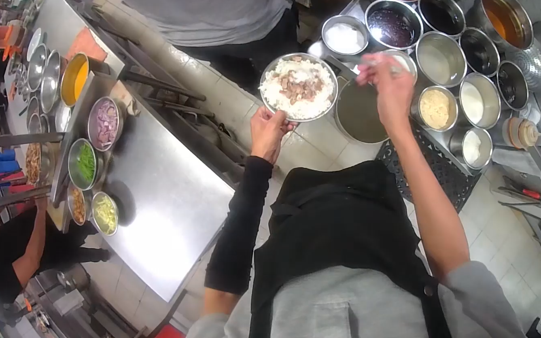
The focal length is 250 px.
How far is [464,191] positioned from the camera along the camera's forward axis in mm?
1306

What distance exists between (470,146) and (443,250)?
0.43m

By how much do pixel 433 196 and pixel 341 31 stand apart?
1.584 feet

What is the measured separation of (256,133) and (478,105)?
640 millimetres

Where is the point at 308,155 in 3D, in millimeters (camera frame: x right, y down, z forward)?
(230, -81, 1507)

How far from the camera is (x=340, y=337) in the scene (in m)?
0.18

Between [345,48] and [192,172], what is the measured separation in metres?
0.54

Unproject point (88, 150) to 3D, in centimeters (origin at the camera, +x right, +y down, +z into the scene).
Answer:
(-67.2, -6.8, 72.4)

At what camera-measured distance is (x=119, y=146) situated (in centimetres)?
75.2

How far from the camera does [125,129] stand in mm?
736

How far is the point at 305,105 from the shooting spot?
0.52m

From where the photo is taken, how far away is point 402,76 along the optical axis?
1.164ft

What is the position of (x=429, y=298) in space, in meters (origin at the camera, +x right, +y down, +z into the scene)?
(0.166, 0.142, 0.200)

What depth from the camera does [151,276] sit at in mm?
803

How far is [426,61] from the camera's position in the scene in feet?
1.74

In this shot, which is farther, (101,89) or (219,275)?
(101,89)

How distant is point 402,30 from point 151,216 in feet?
3.12

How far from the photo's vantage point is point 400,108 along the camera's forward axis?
35.9cm

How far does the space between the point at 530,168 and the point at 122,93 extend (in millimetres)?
1579
